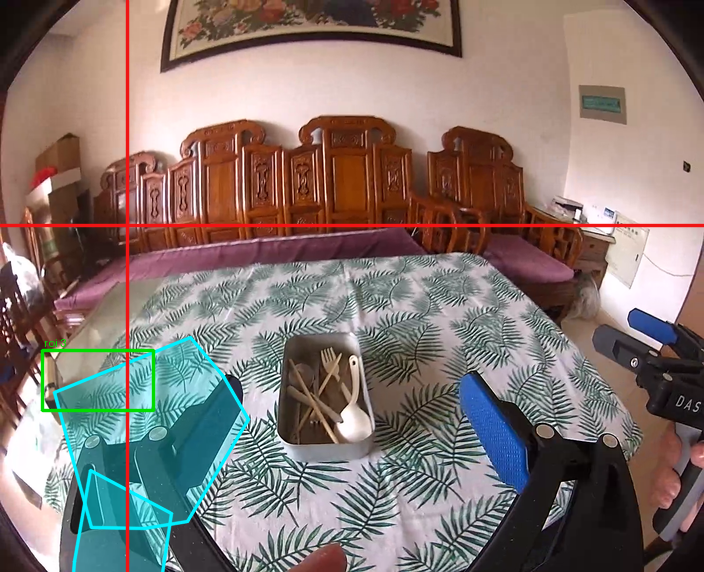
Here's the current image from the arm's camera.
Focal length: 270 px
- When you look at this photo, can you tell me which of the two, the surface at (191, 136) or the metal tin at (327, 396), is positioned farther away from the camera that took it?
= surface at (191, 136)
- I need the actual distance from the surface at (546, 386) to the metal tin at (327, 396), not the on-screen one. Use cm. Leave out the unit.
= 40.4
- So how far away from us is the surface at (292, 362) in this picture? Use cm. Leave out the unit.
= 43.4
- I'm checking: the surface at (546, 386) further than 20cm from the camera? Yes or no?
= Yes.
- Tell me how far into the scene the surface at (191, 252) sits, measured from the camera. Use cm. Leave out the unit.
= 121.8
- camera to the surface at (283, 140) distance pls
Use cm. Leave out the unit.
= 124.7
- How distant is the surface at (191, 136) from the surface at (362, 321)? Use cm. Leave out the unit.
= 144.0
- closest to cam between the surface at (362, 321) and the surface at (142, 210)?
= surface at (362, 321)
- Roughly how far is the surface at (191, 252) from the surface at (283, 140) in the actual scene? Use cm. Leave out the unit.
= 77.0
